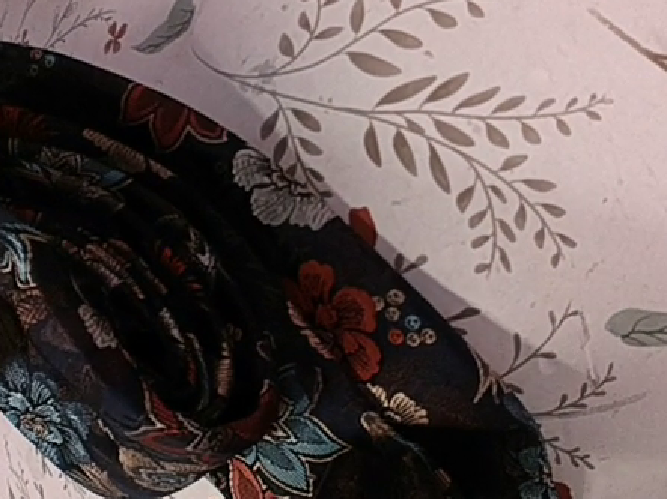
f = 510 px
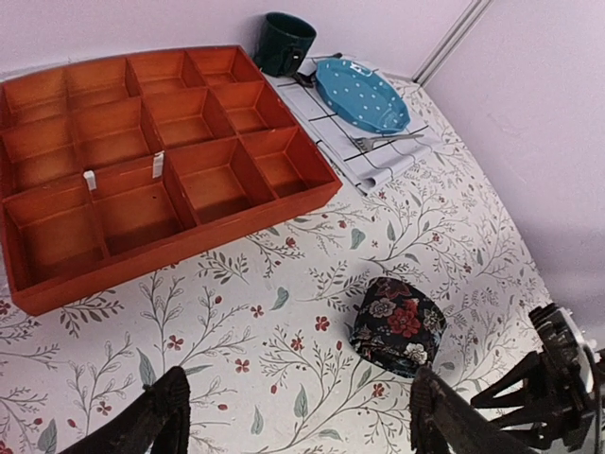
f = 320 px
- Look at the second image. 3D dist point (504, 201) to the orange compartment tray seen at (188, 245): 28.0 inches
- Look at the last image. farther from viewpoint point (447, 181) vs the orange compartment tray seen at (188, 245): point (447, 181)
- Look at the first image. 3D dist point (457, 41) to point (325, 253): 2.0 inches
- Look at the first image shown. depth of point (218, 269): 4.2 inches
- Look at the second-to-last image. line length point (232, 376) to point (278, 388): 0.4 inches
